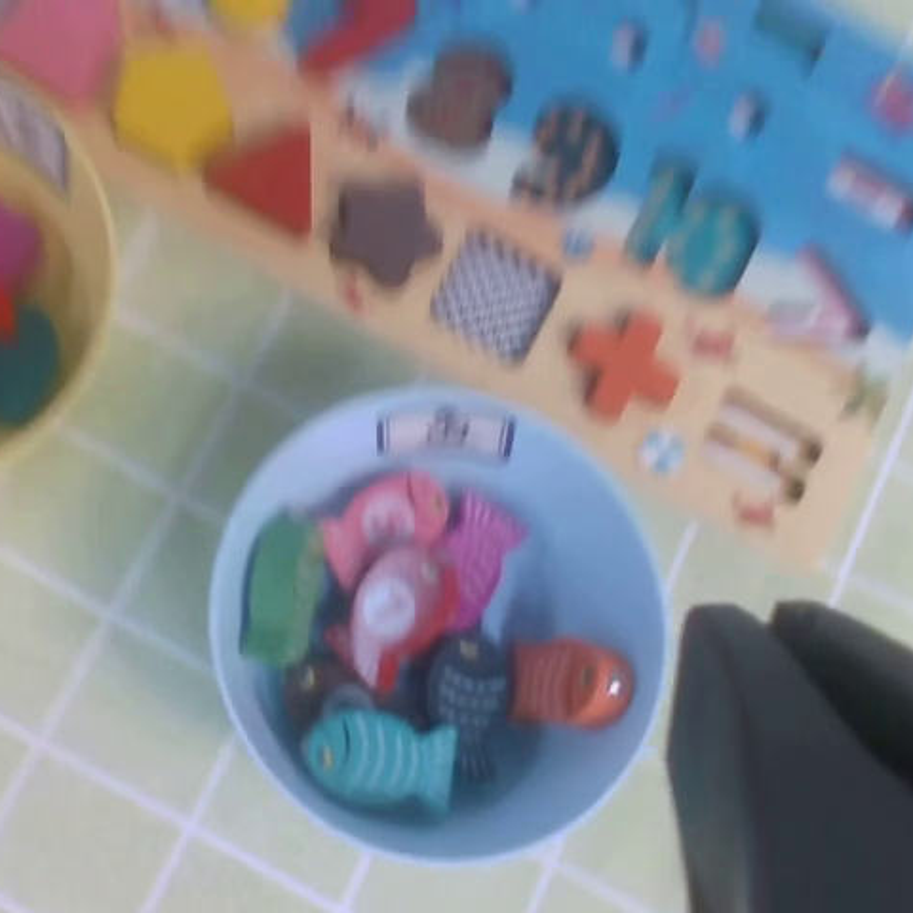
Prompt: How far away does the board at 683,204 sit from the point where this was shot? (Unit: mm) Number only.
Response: 373

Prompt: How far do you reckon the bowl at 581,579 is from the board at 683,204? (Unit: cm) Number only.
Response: 13.2

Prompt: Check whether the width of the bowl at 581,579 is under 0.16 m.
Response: yes

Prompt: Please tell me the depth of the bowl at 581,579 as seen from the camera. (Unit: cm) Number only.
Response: 32.9

